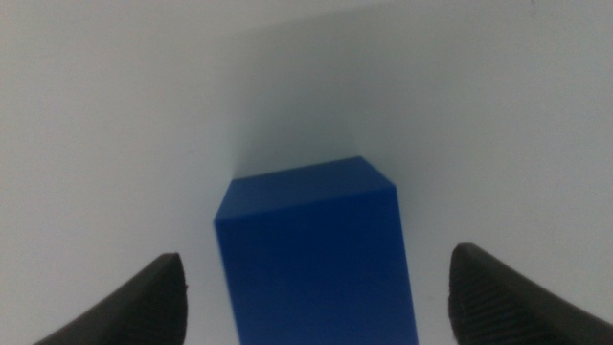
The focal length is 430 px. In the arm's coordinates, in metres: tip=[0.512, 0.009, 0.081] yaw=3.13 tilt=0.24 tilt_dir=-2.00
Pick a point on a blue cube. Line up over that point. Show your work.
Blue cube: at (316, 250)
Going straight down, the gripper lands at: (312, 259)
Gap right in the picture: about 0.001 m
Gap up in the picture: about 0.003 m
Picture right, in the arm's axes = (cos(yaw), sin(yaw)) = (cos(3.13), sin(3.13)) = (-1.000, 0.012)
Picture up, in the arm's axes = (-sin(yaw), cos(yaw)) = (-0.012, -1.000)
Move = gap right * picture right + gap up * picture up = 0.001 * (-1.000, 0.012) + 0.003 * (-0.012, -1.000) = (-0.001, -0.003) m
Goal = tip + move = (0.512, 0.009) + (-0.001, -0.003) = (0.511, 0.006) m
Length of the move = sqrt((-0.001)^2 + (-0.003)^2) = 0.003 m
Lined up before the move (within 0.02 m)? 0.003 < 0.02, so yes
